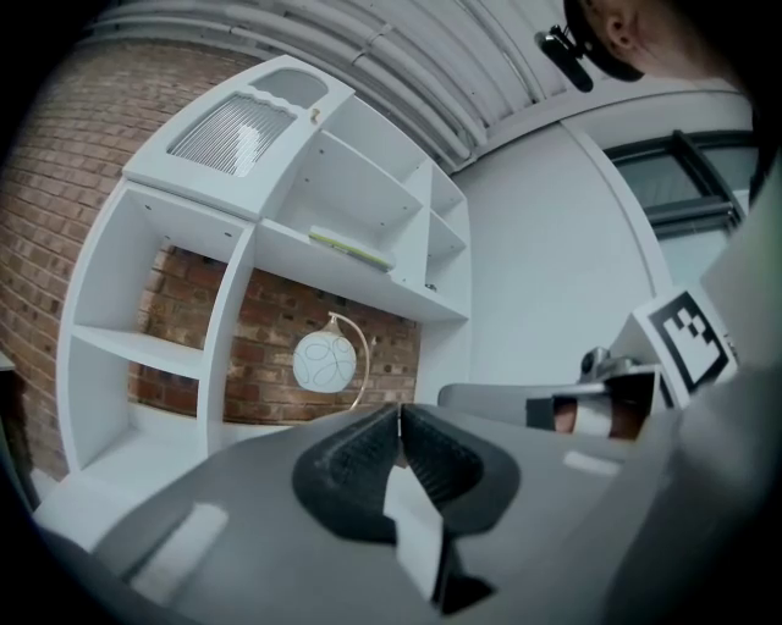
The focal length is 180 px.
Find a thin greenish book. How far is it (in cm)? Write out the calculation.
Position in the image: (353, 247)
Edge pixels: (309, 229), (393, 266)
Size in the image = √((393 - 309)² + (266 - 229)²) = 92 px
Physical size ≈ 18.1 cm
Distance = focal length × physical size / size in the image = 180 × 18.1 / 92 = 35.4 cm
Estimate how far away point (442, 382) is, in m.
0.663
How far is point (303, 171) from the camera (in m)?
0.454
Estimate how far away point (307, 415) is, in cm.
52.5
